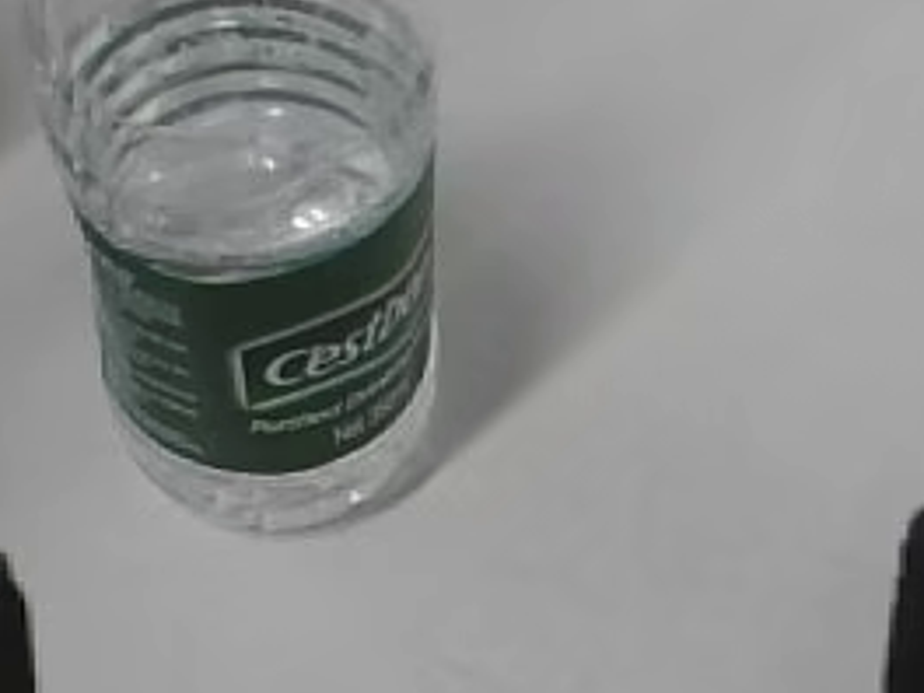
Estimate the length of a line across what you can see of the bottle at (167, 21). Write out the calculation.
True span: about 5.2 cm
Edges: (29, 28), (414, 9)
Span in the image = sqrt((414 - 29)^2 + (28 - 9)^2) = 385 px
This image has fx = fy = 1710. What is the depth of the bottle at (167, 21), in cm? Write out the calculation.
Depth = focal length * true span / span in the image = 1710 * 5.2 / 385 = 23.1 cm
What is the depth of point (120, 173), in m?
0.236
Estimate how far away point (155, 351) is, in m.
0.262
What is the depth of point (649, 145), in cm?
36.7
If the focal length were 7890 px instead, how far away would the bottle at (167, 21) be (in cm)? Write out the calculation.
Depth = focal length * true span / span in the image = 7890 * 5.2 / 385 = 106.6 cm
